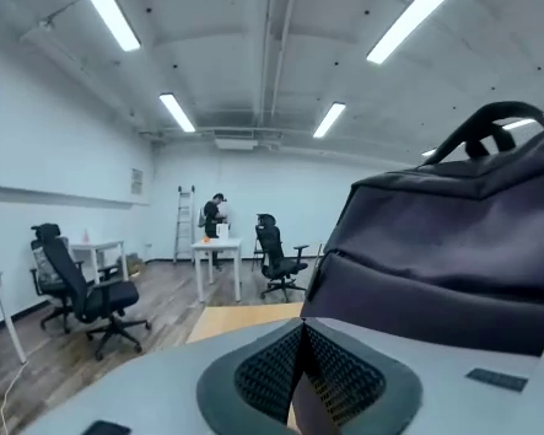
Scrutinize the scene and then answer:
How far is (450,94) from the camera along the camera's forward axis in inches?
90.45

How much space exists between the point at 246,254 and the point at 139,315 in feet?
9.01

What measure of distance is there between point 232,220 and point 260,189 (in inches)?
39.31

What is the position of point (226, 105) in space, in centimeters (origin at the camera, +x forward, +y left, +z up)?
(356.1, 98.3, 231.0)

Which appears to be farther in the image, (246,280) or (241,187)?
(241,187)

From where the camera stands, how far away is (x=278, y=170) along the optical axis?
4.58m

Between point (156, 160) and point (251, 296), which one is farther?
point (156, 160)

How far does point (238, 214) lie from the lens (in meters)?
4.47

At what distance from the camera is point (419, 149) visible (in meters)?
4.54

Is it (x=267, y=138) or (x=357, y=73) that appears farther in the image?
(x=267, y=138)

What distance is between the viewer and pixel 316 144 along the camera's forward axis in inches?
173.09

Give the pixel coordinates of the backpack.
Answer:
[484,234]

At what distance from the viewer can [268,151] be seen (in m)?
4.60

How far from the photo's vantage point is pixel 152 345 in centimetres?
135.5

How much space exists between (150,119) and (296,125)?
10.950 feet

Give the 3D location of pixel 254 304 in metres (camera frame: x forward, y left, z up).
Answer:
(2.250, 0.241, -1.102)

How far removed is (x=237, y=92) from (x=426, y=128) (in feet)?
15.66

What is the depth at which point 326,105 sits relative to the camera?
3636 mm
